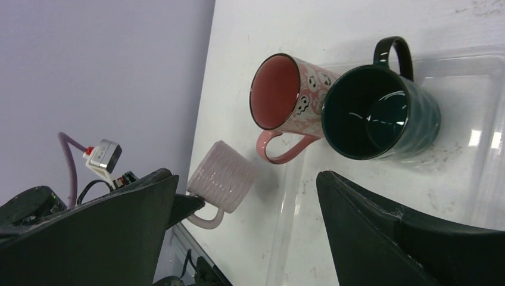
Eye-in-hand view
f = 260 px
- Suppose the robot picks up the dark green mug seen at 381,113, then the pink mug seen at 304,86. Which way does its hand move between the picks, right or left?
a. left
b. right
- a.
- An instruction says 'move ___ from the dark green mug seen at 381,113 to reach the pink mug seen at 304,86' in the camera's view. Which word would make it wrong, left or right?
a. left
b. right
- b.
